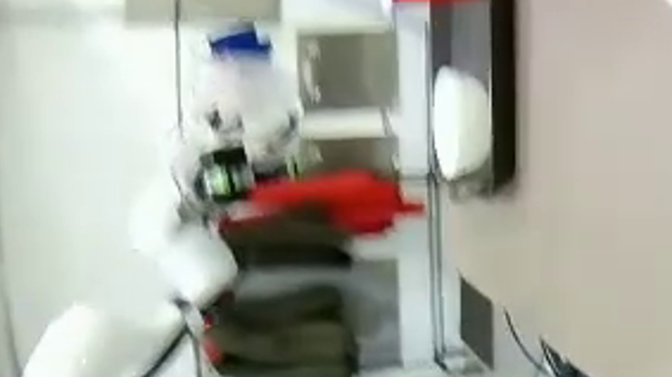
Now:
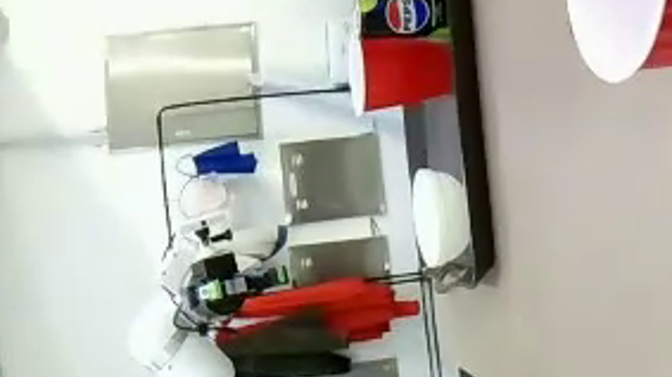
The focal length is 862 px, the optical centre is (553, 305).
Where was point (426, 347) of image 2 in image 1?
[428, 248]
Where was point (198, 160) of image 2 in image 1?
[214, 44]
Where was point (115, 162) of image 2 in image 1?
[129, 39]
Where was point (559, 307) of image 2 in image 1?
[579, 231]
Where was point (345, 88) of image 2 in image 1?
out of view
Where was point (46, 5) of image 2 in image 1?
out of view
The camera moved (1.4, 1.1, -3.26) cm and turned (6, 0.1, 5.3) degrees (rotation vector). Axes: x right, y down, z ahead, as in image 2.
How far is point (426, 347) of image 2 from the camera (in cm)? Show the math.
Same point in image 1: (428, 248)
Lens distortion: small
With the camera's turn undone = (428, 248) rotated by (-6, -0.1, -5.3) degrees = (426, 350)
Parallax in y = 350 - 347 = 3 px, too small to triangulate
Estimated depth ~ 455.4 cm
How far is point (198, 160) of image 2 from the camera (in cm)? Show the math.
Same point in image 1: (214, 44)
Lens distortion: too large to triangulate
Estimated depth ~ 373.1 cm
